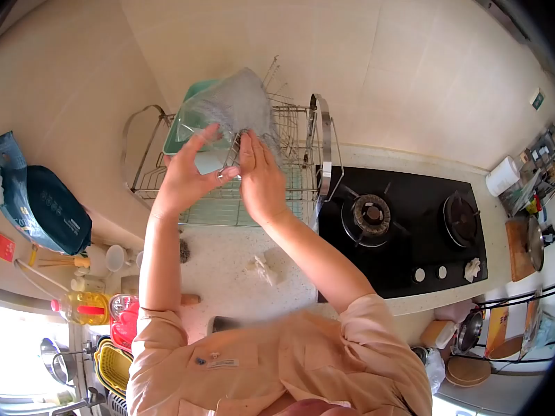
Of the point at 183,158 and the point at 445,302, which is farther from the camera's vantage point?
the point at 445,302

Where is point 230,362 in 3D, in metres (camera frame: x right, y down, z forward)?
(-0.062, 0.219, 0.238)

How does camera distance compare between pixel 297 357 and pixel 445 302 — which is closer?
pixel 297 357

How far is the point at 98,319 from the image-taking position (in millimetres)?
402

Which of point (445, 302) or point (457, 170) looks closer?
point (445, 302)

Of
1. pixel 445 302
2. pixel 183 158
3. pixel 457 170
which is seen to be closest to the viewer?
pixel 183 158

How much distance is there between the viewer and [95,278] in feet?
1.810

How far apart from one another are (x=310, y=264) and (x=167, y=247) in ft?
0.687

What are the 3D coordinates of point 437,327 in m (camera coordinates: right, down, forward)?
(1.286, 0.913, 1.106)

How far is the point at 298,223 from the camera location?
316mm

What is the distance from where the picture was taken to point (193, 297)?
539 mm

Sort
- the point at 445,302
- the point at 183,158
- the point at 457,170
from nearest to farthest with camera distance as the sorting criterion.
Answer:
the point at 183,158 < the point at 445,302 < the point at 457,170

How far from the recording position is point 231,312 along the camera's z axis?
21.63 inches

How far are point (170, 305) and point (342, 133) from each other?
2.309ft

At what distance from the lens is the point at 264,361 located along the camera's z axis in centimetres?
24.7

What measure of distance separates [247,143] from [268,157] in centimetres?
3.7

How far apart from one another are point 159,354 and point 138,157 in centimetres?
41.3

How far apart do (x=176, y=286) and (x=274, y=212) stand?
0.199m

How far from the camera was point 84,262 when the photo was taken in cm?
40.4

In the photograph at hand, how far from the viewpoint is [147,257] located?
259mm

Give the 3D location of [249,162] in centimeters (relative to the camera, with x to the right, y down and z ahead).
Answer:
(-3.7, -6.3, 28.4)

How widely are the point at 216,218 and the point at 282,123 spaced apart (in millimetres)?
366

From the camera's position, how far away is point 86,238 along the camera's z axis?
0.287 meters
